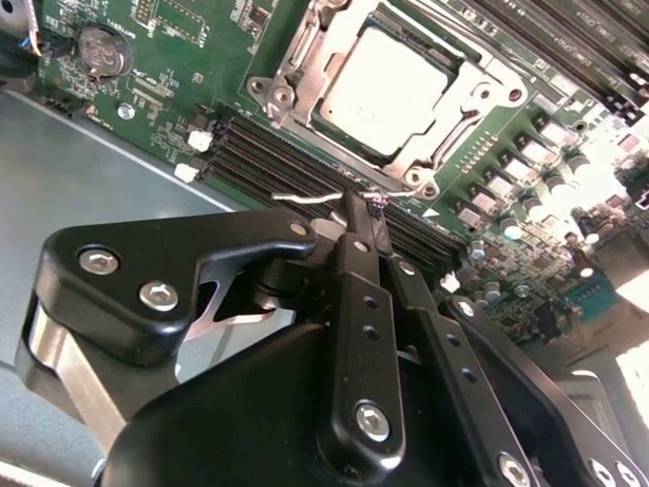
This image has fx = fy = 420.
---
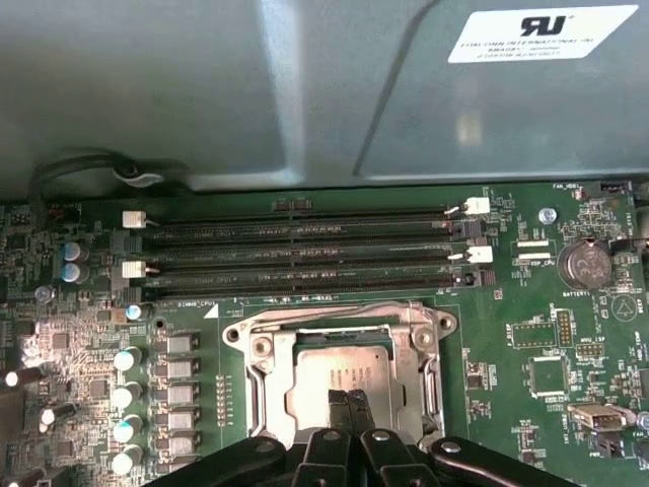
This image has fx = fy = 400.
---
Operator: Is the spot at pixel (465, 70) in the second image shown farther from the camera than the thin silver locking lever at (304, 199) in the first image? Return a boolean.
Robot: false
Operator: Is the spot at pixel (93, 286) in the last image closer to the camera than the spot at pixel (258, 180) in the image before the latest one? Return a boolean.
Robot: true
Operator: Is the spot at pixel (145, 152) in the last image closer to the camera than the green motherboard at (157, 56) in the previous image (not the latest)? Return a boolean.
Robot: true
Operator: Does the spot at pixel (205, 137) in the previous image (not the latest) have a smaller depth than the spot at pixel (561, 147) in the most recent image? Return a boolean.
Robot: false
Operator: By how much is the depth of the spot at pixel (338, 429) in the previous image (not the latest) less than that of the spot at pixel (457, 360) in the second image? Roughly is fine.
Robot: 5 inches
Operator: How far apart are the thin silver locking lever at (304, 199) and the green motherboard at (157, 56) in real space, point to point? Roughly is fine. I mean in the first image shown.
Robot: 4 inches
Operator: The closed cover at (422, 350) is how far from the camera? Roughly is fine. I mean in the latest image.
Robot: 7 inches
